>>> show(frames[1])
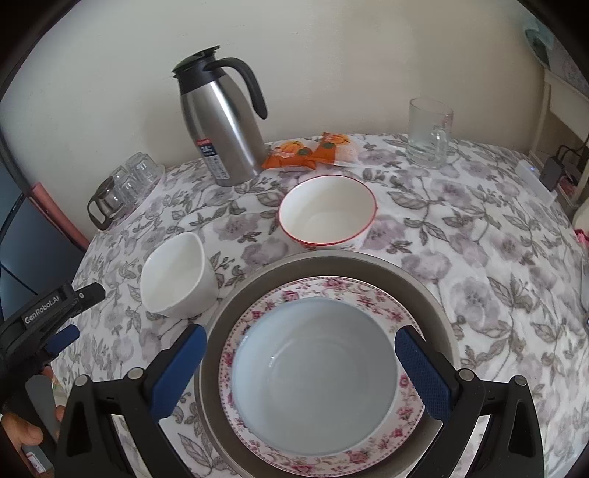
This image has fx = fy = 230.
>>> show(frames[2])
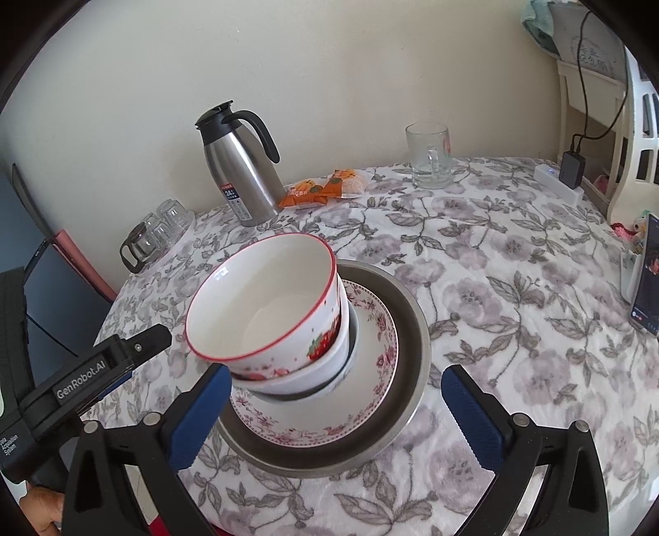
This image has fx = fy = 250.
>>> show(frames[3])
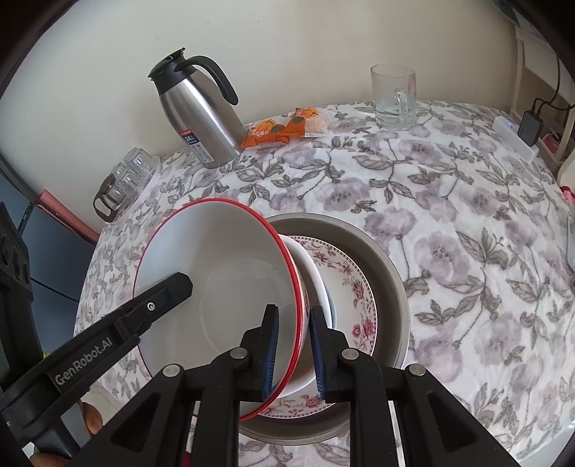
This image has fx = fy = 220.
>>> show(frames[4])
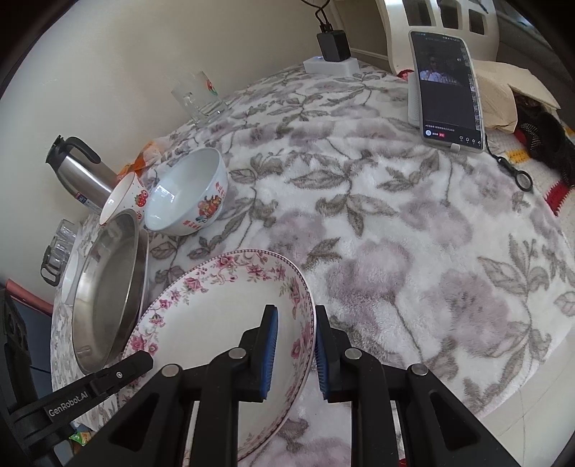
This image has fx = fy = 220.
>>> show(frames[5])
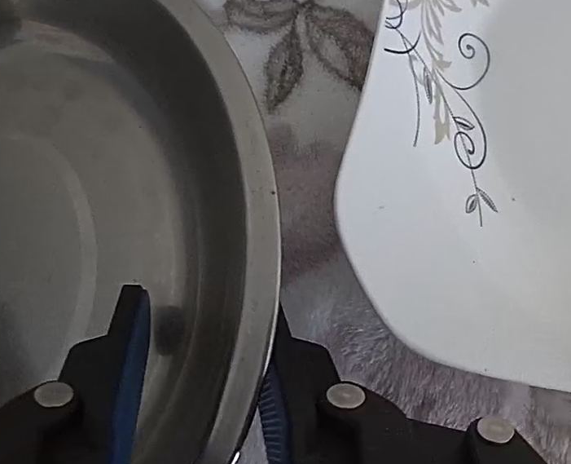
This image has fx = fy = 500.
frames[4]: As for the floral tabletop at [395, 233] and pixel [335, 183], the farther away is pixel [335, 183].
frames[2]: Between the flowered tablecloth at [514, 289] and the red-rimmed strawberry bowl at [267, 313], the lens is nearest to the red-rimmed strawberry bowl.
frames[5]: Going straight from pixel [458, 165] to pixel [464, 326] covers 1.7 inches.
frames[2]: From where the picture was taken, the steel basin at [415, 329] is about 8.5 inches away.
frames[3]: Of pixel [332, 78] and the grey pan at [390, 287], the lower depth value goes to the grey pan at [390, 287].
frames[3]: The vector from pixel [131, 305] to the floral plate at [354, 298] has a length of 7.1 inches.
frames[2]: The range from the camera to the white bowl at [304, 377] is 5.9 inches.
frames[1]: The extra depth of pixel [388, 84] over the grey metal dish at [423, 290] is 6.9 inches.
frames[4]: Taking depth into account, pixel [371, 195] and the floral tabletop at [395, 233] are 1.7 inches apart.
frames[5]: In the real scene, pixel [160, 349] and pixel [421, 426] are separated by 3.0 inches, point to point.
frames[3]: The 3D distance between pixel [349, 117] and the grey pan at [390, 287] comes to 14.8 inches.
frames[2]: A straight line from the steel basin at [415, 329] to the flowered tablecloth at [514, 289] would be 6.5 inches long.
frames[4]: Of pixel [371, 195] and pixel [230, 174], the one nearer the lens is pixel [371, 195].
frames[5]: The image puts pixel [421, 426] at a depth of 3.3 inches.
